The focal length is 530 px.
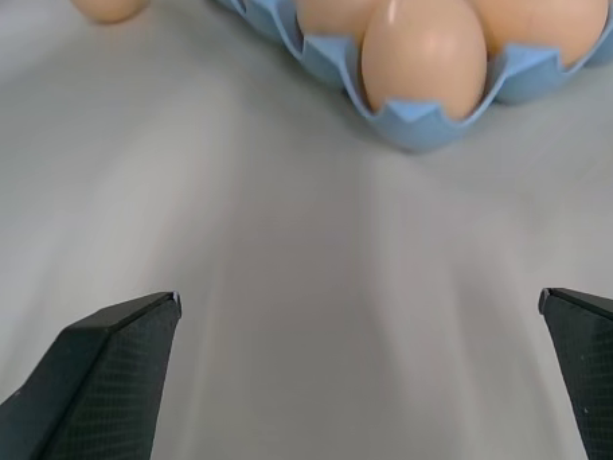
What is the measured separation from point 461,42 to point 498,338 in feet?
0.287

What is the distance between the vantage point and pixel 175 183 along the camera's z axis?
19.8cm

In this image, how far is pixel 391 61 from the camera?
163mm

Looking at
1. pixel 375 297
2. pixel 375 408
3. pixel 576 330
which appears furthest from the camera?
pixel 375 297

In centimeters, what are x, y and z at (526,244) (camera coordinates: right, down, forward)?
(6.5, 0.4, 15.3)

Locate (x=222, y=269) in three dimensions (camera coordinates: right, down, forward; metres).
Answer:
(-0.026, 0.012, 0.167)

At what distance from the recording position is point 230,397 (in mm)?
134

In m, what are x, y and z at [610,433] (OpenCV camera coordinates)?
(0.046, 0.030, 0.075)

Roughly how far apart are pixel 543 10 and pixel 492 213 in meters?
0.067

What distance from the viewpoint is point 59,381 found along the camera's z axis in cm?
6.5

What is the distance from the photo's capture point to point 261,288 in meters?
0.159

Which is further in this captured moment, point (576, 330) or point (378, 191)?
point (378, 191)

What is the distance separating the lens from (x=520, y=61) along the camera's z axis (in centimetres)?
16.1

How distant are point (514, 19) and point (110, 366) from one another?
16.3 centimetres

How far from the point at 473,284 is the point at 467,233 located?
0.020 meters

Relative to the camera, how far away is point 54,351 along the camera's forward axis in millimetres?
70

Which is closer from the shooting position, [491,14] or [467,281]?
[467,281]

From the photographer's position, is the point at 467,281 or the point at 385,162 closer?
the point at 467,281

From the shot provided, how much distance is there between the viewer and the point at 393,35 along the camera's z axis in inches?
6.36

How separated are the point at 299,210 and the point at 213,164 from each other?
4.4 centimetres

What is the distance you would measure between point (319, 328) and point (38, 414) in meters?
0.092

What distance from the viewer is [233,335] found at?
5.84 inches

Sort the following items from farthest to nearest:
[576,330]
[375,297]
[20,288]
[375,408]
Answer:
[20,288] → [375,297] → [375,408] → [576,330]
